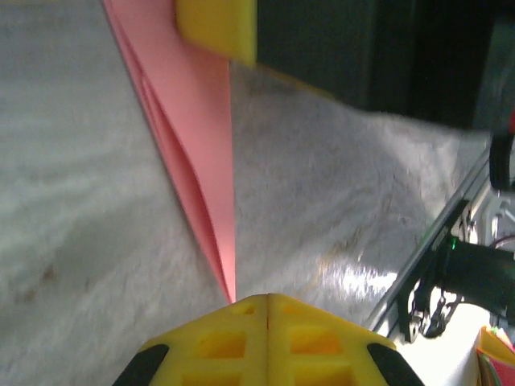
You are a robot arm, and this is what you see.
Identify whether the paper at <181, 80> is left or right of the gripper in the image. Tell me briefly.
My answer: left.
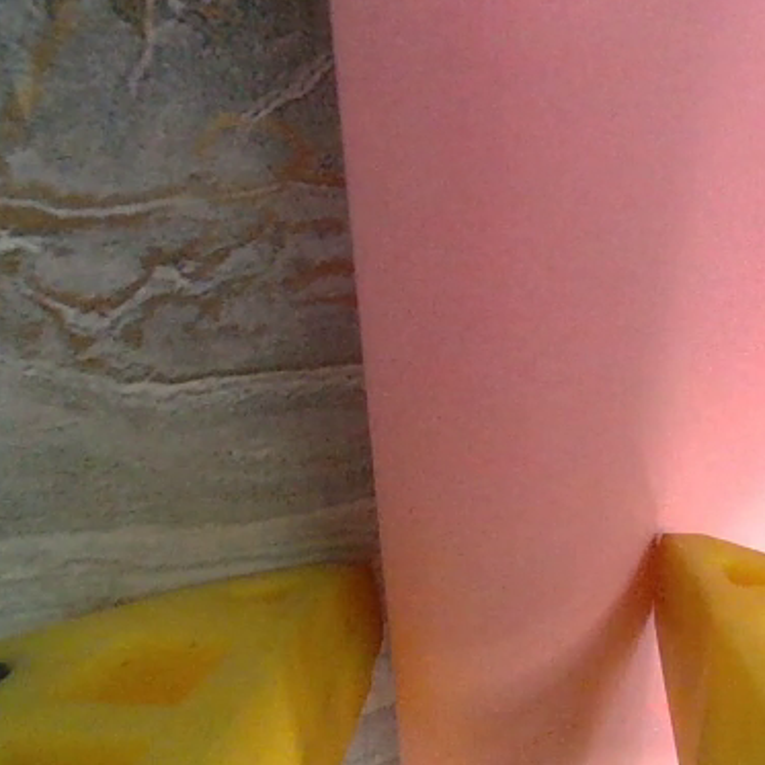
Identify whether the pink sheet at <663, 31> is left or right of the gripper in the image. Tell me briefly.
My answer: right.
